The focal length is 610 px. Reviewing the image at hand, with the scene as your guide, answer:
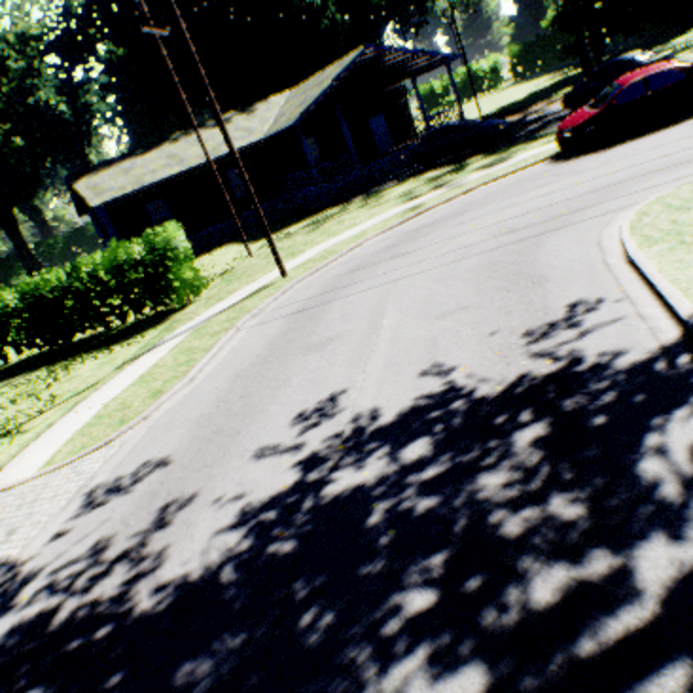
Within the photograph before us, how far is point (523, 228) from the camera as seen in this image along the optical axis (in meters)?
14.2

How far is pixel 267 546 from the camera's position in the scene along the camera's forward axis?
254 inches

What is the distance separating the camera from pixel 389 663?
14.9 ft

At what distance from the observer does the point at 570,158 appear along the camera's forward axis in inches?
780

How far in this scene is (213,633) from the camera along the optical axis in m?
5.51

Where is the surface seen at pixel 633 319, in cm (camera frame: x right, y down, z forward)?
(383, -36, 821)

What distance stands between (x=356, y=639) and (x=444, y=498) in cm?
175

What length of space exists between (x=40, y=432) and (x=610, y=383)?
11.6 m

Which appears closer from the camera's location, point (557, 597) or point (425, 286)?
point (557, 597)

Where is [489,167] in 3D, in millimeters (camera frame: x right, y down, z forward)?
(5479, -6863, 23555)

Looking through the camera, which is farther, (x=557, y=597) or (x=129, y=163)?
(x=129, y=163)

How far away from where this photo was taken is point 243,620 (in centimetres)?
553

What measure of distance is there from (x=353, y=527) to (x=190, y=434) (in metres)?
4.74

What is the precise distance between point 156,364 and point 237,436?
6357 millimetres

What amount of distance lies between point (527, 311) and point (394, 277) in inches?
201

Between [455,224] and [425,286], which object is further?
[455,224]

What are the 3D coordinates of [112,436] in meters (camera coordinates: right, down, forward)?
(-4.37, 1.69, 11.17)

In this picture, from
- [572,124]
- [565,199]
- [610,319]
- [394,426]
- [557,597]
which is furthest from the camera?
[572,124]

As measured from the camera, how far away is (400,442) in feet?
24.4

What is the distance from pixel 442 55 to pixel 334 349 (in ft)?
92.2

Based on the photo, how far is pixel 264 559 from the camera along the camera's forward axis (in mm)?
6252

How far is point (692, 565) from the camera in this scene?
14.5 feet

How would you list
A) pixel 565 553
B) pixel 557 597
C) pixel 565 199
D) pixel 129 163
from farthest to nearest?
pixel 129 163
pixel 565 199
pixel 565 553
pixel 557 597
